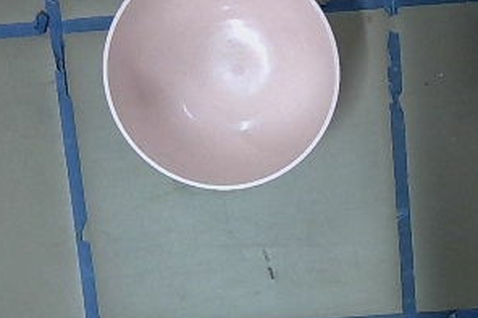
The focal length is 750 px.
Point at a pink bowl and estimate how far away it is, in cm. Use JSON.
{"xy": [222, 57], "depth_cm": 52.8}
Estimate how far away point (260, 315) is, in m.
0.563
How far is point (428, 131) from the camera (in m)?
0.541
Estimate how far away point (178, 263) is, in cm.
55.7
